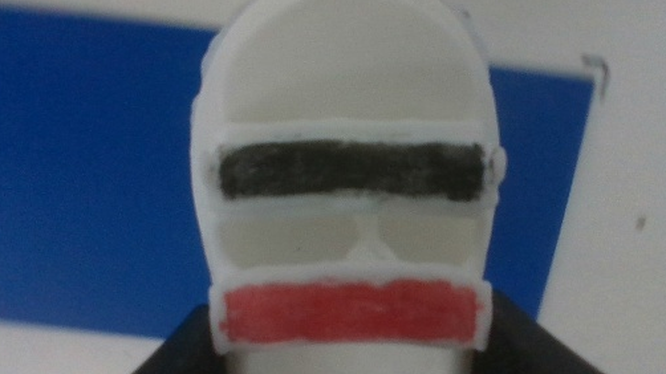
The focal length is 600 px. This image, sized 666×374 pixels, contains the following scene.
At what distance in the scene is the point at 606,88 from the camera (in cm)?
19.8

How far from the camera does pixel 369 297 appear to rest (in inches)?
3.66

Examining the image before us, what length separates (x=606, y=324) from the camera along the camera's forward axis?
214mm

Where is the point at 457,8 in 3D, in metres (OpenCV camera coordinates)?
(0.038, -0.055, 0.187)

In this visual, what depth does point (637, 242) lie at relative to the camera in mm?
209

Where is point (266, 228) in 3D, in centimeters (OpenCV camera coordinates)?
(-1.1, 0.7, 9.6)

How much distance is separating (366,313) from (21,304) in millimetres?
150

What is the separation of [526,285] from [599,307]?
29 mm

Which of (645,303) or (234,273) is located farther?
(645,303)

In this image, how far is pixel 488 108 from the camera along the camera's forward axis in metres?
0.193

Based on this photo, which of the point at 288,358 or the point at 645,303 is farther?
the point at 645,303

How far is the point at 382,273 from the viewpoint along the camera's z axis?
3.67 inches

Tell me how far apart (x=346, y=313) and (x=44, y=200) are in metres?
0.136

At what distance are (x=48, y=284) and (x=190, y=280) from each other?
0.148 ft

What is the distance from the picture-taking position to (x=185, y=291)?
0.202 metres

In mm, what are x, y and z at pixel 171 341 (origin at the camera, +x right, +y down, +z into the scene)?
(-27, 25, 99)

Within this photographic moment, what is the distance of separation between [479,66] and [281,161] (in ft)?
0.369

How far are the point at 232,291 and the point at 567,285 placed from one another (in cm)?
15.3

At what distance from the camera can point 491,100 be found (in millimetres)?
192

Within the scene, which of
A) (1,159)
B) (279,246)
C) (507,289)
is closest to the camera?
(279,246)

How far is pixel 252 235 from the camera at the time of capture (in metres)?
0.096

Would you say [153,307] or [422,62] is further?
[153,307]

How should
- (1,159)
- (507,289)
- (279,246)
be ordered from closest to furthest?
(279,246) → (1,159) → (507,289)
